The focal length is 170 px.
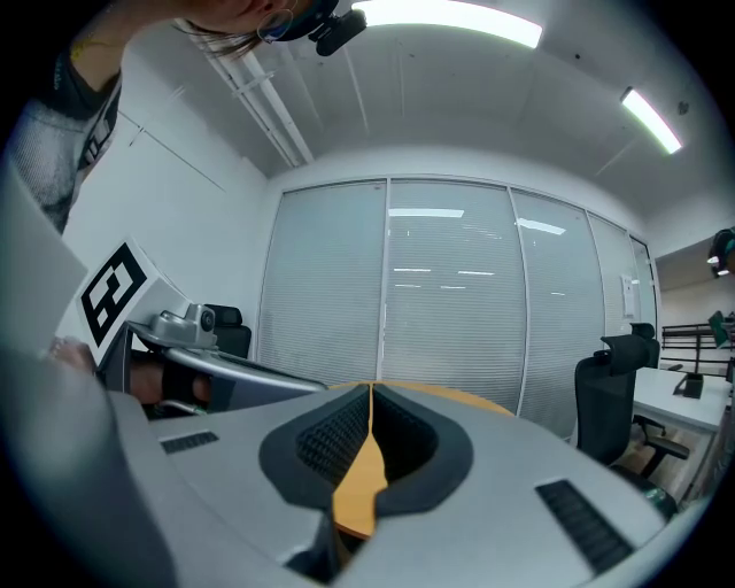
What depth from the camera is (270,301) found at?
137.9cm

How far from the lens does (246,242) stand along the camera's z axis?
1412 millimetres

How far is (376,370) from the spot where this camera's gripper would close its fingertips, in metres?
1.16

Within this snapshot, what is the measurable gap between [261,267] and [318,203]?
77.5cm

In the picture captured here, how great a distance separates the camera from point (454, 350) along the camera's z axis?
108.9 cm

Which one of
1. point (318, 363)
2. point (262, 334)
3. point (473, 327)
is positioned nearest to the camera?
point (473, 327)

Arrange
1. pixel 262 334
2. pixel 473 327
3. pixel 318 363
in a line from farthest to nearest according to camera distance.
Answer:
pixel 262 334 → pixel 318 363 → pixel 473 327

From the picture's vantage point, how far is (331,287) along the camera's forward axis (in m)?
1.30

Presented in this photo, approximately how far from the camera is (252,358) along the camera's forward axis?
1.32m

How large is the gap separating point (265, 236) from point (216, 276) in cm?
58.2

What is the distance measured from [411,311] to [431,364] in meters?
0.39

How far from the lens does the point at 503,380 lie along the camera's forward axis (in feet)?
3.23

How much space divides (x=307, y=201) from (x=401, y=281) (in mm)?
1151

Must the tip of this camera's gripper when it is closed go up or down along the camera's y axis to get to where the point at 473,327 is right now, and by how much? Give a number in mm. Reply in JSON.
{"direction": "down", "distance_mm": 161}

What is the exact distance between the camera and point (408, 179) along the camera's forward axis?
129.7cm

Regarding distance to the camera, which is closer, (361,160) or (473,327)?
(473,327)

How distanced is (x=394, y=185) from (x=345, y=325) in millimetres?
1231

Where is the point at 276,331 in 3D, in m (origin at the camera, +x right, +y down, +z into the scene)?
(-0.786, 0.290, 1.337)

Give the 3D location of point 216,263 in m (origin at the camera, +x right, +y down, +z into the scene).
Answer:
(-1.263, -0.274, 1.141)

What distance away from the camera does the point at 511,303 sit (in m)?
1.04

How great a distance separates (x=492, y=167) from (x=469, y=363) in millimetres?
1728

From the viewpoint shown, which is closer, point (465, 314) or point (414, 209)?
point (465, 314)

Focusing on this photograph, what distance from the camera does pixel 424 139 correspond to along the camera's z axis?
1.33m

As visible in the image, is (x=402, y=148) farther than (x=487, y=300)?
Yes

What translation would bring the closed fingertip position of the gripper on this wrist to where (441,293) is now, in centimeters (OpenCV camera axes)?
(50.6, -7.7, 104.9)

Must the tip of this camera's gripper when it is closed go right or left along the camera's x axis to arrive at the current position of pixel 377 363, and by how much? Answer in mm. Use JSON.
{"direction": "right", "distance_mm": 58}

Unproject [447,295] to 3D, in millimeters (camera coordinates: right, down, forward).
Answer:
(538, -8, 1146)
